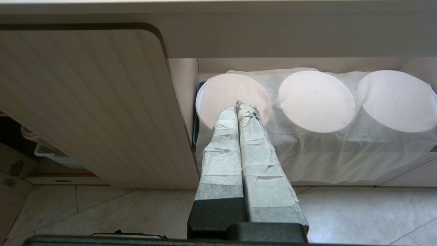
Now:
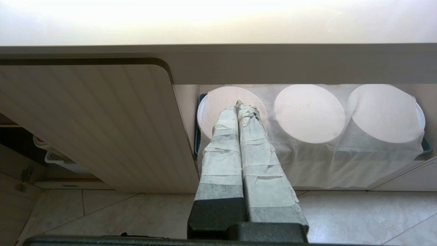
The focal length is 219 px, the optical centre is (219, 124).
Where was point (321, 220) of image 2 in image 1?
[327, 218]
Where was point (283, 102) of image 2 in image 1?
[288, 89]
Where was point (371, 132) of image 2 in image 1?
[383, 121]
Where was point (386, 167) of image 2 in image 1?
[399, 159]
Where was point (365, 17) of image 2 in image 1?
out of view
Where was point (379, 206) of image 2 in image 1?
[388, 203]
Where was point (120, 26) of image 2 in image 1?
out of view
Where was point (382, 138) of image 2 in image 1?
[396, 128]
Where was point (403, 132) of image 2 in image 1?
[418, 121]
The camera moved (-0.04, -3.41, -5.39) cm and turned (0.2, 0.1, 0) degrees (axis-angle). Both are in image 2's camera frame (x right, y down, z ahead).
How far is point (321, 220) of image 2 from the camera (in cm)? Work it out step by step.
Match in image 1: (327, 218)
Lens distortion: small
Corrected for the turn = (327, 218) rotated by (-0.2, -0.1, 0) degrees = (327, 219)
Shift in x = 327 - 321 = 6 px, too small to triangulate
Estimated depth ≈ 101.7 cm
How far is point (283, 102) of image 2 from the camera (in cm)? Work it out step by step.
Match in image 1: (288, 89)
Lens distortion: small
Corrected for the turn = (288, 89) rotated by (-0.2, -0.1, 0) degrees = (288, 90)
Shift in y = 90 - 102 = -12 px
Pixels from centre = 90 - 124 = -34 px
Depth = (focal length · move down - pixels from centre · move ahead) / shift = (219 · (-3.41) - (-34) · (-5.39)) / (-12) = (-746.79 - 183.26) / (-12) = -930.05 / (-12) = 77.5 cm
